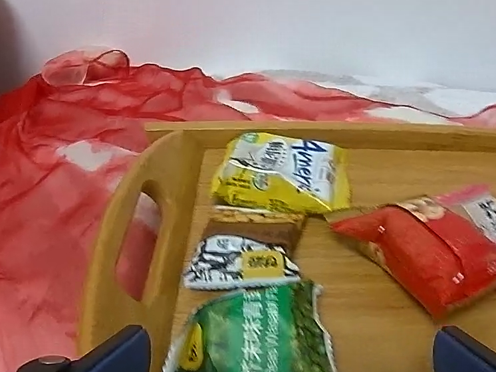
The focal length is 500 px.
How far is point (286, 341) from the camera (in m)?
0.193
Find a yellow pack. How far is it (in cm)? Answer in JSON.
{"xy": [282, 175], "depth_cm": 28.1}
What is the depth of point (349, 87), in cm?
48.8
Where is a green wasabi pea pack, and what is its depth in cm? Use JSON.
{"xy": [256, 341], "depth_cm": 19.4}
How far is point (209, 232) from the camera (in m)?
0.256
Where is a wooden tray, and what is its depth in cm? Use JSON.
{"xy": [179, 165], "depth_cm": 30.8}
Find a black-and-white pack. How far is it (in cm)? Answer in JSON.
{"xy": [243, 262], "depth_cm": 23.3}
